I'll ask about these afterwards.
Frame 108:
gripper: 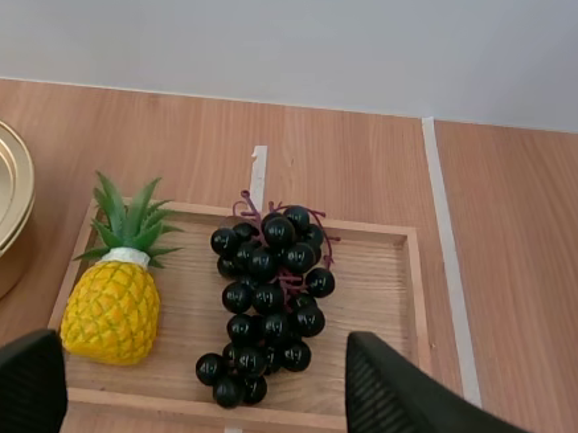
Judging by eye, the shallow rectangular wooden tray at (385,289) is 39.8 centimetres from the camera.
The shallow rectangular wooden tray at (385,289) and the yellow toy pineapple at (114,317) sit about 20.2 centimetres from each other.
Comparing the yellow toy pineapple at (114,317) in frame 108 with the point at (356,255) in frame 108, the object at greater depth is the point at (356,255) in frame 108.
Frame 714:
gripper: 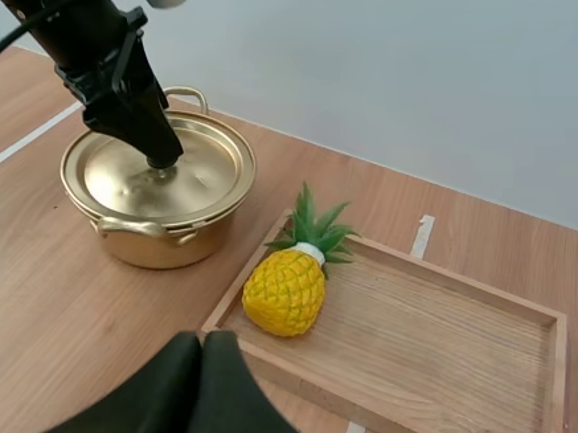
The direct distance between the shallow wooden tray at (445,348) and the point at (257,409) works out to 37.2 centimetres.
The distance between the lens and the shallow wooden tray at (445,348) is 41.9 centimetres.
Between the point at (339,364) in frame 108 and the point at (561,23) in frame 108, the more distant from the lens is the point at (561,23) in frame 108.
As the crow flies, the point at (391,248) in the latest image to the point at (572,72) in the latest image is 22.3 centimetres.
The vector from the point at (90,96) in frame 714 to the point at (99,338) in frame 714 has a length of 19.0 centimetres.
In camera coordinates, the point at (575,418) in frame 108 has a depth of 36.5 centimetres.
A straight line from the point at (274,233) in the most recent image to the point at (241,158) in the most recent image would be 7.5 centimetres long.
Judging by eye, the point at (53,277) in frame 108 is 38.5 centimetres from the camera.
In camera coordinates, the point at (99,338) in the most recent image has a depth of 40.1 centimetres.
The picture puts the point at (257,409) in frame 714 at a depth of 7.9 centimetres.
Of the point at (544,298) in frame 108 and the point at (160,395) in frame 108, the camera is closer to the point at (160,395) in frame 108.
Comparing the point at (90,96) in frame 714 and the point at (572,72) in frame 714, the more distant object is the point at (572,72) in frame 714.
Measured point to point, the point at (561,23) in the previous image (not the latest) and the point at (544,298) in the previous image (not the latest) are 22.7 centimetres apart.
